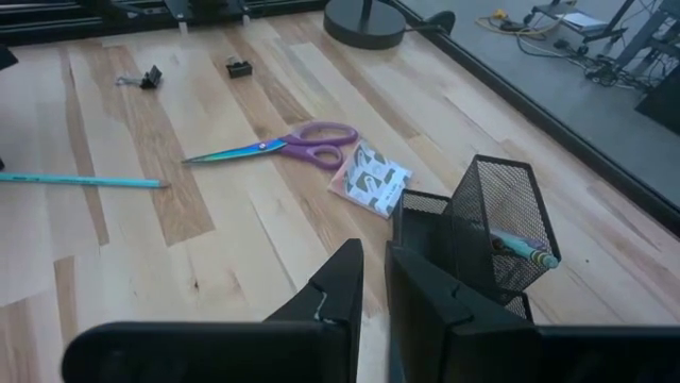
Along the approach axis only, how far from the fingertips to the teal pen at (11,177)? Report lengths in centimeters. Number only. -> 22.9
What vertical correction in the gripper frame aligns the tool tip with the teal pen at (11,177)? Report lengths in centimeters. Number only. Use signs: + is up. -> -4.8
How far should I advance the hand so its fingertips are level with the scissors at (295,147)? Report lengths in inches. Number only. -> 12.4
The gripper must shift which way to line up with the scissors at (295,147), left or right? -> left
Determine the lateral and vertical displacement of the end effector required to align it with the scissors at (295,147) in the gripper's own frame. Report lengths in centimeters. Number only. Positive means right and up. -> [-6.7, -3.8]
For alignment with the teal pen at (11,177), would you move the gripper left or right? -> left
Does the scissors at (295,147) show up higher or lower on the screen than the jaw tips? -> higher
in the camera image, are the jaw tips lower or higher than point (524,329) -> higher
